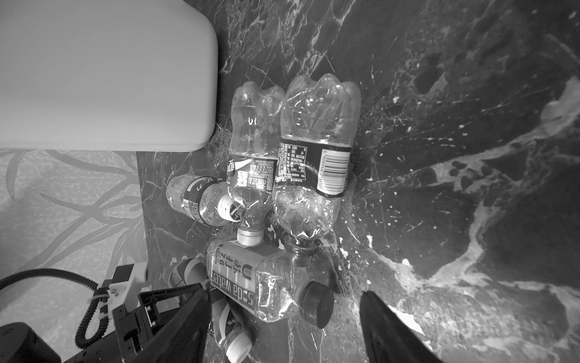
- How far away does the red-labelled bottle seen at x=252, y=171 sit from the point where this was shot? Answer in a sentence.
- The red-labelled bottle seen at x=252, y=171 lies at roughly 20.1 cm from the camera.
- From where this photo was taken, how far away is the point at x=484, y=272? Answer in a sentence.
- The point at x=484, y=272 lies at roughly 12.9 cm from the camera.
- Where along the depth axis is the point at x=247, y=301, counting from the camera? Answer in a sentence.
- The point at x=247, y=301 has a depth from the camera of 20.8 cm.
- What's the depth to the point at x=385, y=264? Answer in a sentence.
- Along the camera's viewing axis, the point at x=385, y=264 is 17.0 cm out.
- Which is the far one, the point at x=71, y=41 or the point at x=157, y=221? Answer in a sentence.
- Of the point at x=71, y=41 and the point at x=157, y=221, the more distant from the viewpoint is the point at x=157, y=221.
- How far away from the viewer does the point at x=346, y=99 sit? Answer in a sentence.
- Along the camera's viewing axis, the point at x=346, y=99 is 14.9 cm out.
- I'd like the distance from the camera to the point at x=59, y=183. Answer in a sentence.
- The camera is separated from the point at x=59, y=183 by 60.7 cm.
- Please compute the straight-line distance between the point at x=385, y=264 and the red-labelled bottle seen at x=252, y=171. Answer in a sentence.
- Measured in 3D, the distance from the point at x=385, y=264 to the red-labelled bottle seen at x=252, y=171 is 14.0 cm.
